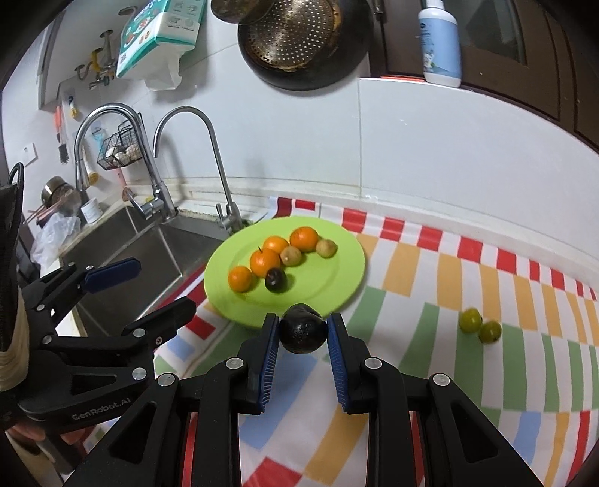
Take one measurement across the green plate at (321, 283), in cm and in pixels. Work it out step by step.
Physical span ≈ 21.7 cm
Opposite edges: (204, 284), (364, 256)
Span in the image = √((364 - 204)² + (284 - 256)²) = 162 px
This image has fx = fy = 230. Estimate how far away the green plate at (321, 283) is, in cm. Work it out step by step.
Distance from the camera = focal length · physical span / span in the image = 230 · 21.7 / 162 = 30.8 cm
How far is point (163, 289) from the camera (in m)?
0.606
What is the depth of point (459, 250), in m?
0.309
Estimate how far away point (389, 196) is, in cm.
35.9
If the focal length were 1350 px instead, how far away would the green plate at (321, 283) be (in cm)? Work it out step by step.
Distance from the camera = focal length · physical span / span in the image = 1350 · 21.7 / 162 = 180.8 cm
